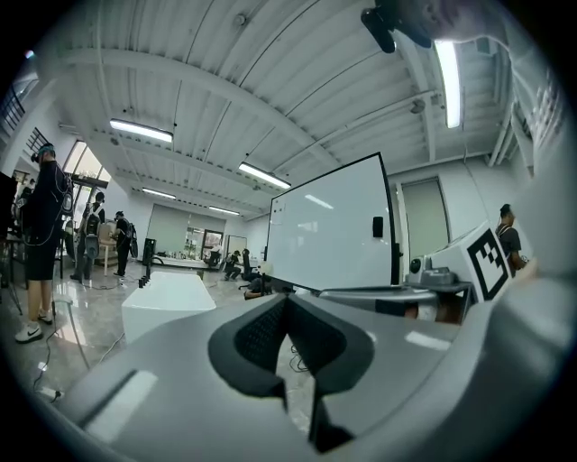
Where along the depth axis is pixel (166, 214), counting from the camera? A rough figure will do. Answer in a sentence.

The depth is 15 ft.

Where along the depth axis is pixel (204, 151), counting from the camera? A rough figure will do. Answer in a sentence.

The depth is 7 ft.

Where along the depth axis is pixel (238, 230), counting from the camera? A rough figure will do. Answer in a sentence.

The depth is 18 ft.

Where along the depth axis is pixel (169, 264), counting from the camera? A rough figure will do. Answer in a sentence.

The depth is 15 ft.

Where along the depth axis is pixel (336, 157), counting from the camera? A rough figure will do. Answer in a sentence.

The depth is 7 ft.

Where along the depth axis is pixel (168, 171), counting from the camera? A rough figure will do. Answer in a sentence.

The depth is 9 ft.

